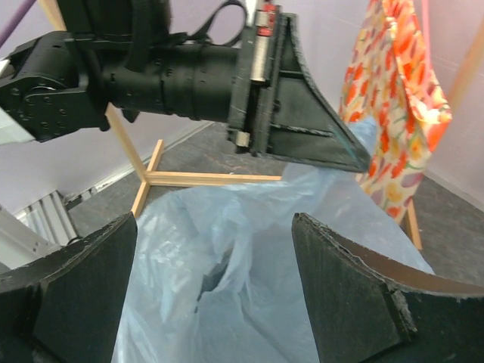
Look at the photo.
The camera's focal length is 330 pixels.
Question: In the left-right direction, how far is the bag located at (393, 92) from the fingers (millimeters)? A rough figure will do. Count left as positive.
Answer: -216

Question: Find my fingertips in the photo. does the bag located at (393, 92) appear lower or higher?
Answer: Higher

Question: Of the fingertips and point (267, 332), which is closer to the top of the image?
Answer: The fingertips

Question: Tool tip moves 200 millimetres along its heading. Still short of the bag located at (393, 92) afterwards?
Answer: Yes

